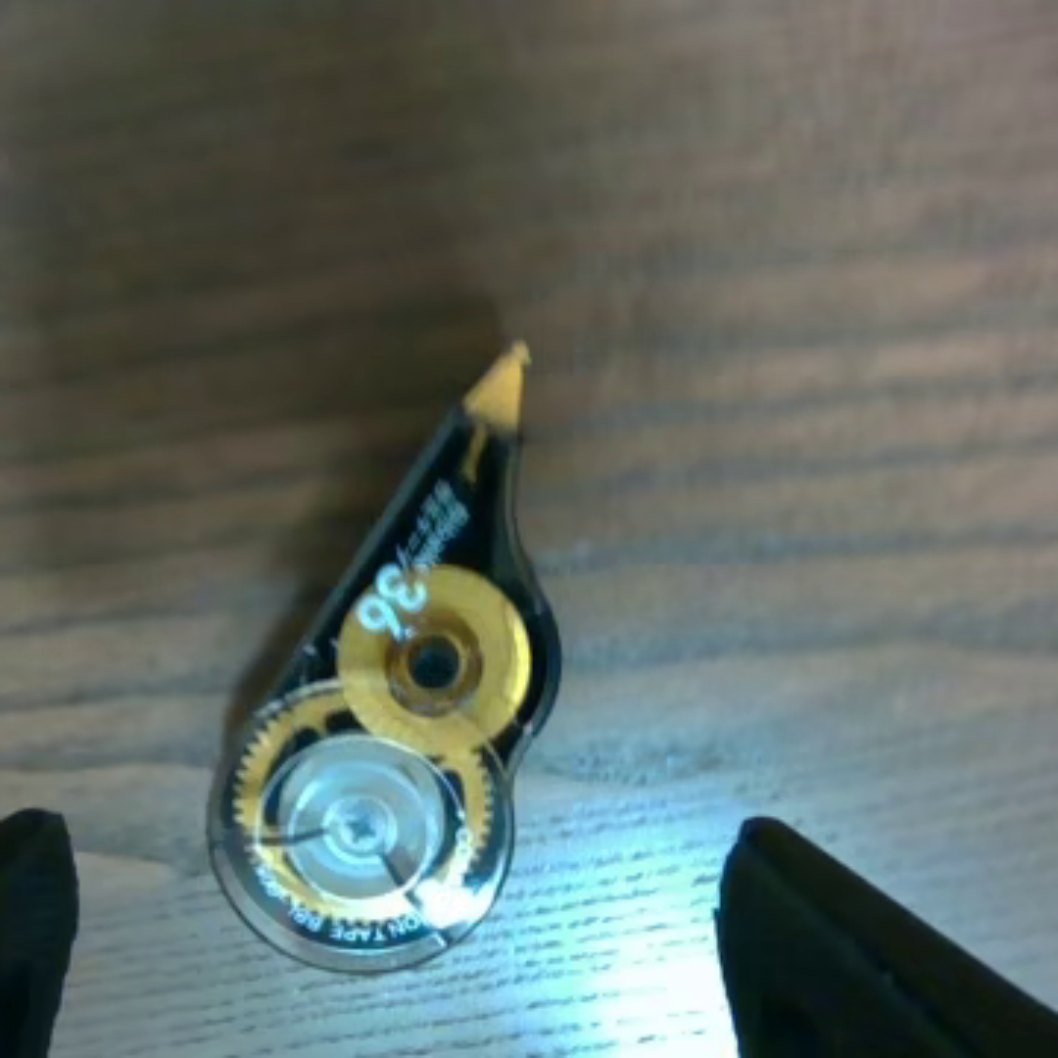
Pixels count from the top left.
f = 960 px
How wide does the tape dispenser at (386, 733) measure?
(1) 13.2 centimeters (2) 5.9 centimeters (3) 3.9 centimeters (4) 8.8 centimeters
(3) 3.9 centimeters
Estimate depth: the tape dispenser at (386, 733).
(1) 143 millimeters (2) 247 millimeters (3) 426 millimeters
(1) 143 millimeters
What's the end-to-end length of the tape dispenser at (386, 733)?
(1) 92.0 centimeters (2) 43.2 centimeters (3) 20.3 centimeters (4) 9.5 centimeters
(4) 9.5 centimeters
